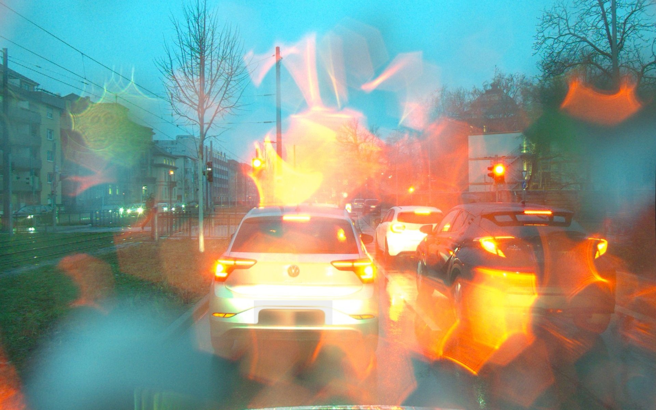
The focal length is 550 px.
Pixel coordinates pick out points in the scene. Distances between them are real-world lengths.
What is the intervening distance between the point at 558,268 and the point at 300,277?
291 centimetres

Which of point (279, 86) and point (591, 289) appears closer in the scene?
point (591, 289)

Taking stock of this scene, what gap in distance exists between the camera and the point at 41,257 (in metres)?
15.1

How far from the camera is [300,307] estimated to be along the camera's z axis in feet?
16.7

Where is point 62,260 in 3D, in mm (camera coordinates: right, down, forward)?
(-6671, 1386, 13584)

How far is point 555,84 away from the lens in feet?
47.7

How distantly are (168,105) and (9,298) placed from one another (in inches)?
272

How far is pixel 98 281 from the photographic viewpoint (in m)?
9.79

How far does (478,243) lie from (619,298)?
1603mm

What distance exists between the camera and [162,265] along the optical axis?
39.4ft

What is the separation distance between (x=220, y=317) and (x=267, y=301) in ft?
1.51

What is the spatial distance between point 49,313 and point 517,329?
5.74 m

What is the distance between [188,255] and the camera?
1466 centimetres

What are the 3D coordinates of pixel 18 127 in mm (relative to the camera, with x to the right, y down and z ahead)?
(-38841, -8764, 68075)

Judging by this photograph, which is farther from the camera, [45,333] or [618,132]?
[618,132]

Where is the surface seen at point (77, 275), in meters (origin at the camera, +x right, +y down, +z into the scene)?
(-4.94, 1.36, 10.65)

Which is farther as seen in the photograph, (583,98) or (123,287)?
(583,98)

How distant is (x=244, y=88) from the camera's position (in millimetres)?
15322

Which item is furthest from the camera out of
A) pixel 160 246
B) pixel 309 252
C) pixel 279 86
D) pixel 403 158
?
pixel 279 86

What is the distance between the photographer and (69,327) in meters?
6.19

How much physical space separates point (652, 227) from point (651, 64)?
4106 mm

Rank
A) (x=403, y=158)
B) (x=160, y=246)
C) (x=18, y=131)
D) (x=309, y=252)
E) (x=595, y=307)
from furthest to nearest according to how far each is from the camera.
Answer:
1. (x=18, y=131)
2. (x=160, y=246)
3. (x=403, y=158)
4. (x=595, y=307)
5. (x=309, y=252)

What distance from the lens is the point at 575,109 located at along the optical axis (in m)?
14.5
